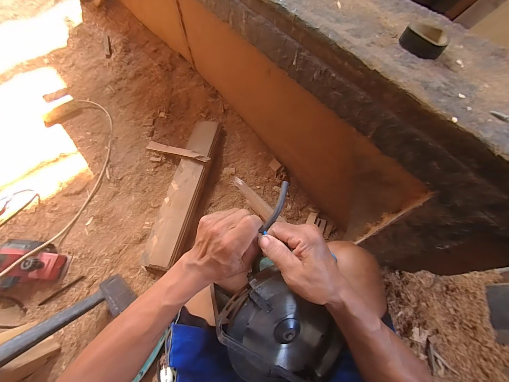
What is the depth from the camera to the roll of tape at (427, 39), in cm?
26.2
